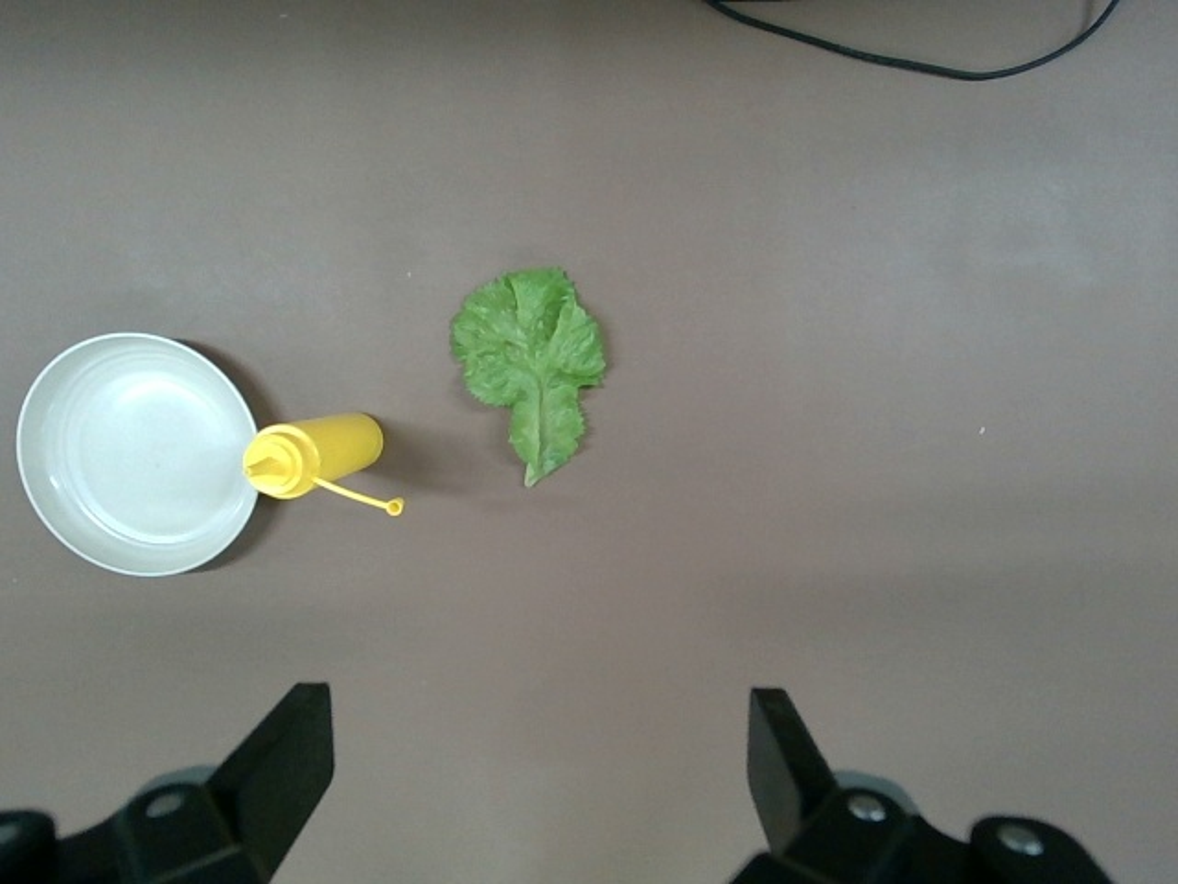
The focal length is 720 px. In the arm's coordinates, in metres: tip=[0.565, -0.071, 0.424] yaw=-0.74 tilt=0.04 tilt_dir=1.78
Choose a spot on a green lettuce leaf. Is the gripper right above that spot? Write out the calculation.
Green lettuce leaf: pixel (525, 341)
Where the gripper would land: (591, 467)
Error right in the image ≈ -0.050 m
Error up in the image ≈ 0.103 m
Image right, in the arm's axes = (cos(yaw), sin(yaw)) = (cos(-0.74), sin(-0.74)) = (0.738, -0.674)
Image up, in the arm's axes = (-sin(yaw), cos(yaw)) = (0.674, 0.738)
Move = error right × image right + error up × image up = -0.050 × (0.738, -0.674) + 0.103 × (0.674, 0.738) = (0.033, 0.110) m
New position = tip + move = (0.565, -0.071) + (0.033, 0.110) = (0.598, 0.039) m
Length of the move = √(0.033² + 0.110²) = 0.115 m
Lined up (within 0.02 m)? 0.115 ≥ 0.02, so no
